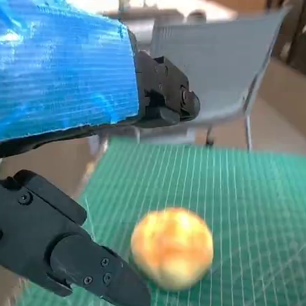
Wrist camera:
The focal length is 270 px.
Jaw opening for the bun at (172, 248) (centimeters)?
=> 8.4 centimeters
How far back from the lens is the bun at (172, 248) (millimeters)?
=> 234 millimeters
